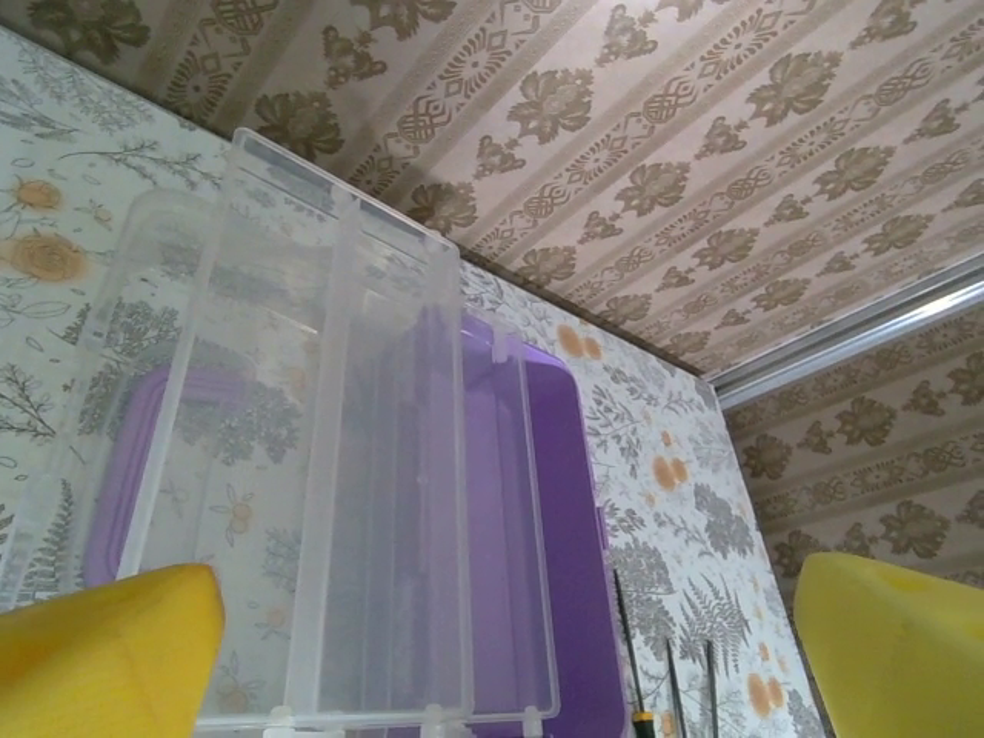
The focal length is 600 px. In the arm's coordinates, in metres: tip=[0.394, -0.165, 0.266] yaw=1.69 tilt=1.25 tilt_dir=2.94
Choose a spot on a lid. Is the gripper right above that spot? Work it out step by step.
Lid: pixel (339, 462)
Going straight down, the gripper lands: below the picture
Offset right in the picture ≈ 0.031 m
Offset up in the picture ≈ 0.088 m
Picture right, in the arm's axes = (cos(yaw), sin(yaw)) = (cos(1.69), sin(1.69)) = (-0.119, 0.993)
Picture up, in the arm's axes = (-sin(yaw), cos(yaw)) = (-0.993, -0.119)
Move = offset right × picture right + offset up × picture up = 0.031 × (-0.119, 0.993) + 0.088 × (-0.993, -0.119) = (-0.091, 0.020) m
Goal = tip + move = (0.394, -0.165) + (-0.091, 0.020) = (0.303, -0.145) m
Length of the move = √((-0.091)² + 0.020²) = 0.093 m
Lined up (within 0.02 m)? 0.093 ≥ 0.02, so no
